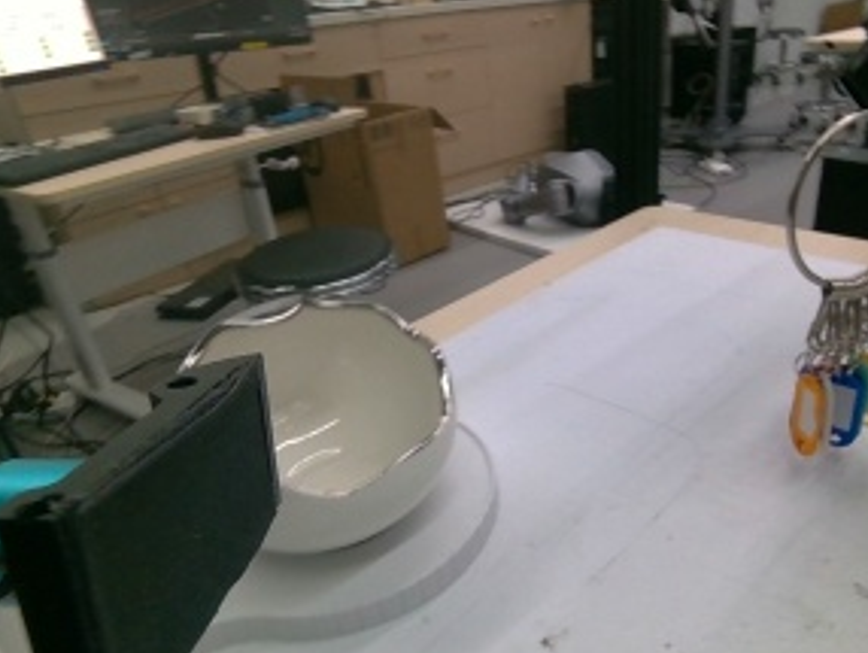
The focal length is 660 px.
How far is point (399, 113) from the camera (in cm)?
223.3
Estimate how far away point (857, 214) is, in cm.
212.5
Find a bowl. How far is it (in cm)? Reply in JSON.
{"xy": [353, 369], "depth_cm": 36.7}
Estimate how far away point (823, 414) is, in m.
0.361
